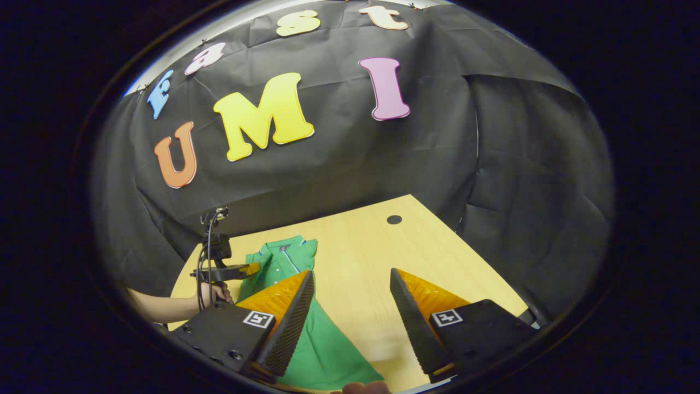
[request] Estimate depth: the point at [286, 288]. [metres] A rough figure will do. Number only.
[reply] 0.11
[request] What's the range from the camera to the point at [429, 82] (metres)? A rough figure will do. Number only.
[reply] 0.51
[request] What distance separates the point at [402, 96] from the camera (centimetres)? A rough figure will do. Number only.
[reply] 54
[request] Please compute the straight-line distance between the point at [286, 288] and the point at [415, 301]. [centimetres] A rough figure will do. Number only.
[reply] 9
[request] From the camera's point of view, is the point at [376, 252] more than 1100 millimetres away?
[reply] no
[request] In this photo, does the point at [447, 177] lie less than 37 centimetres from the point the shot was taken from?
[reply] no
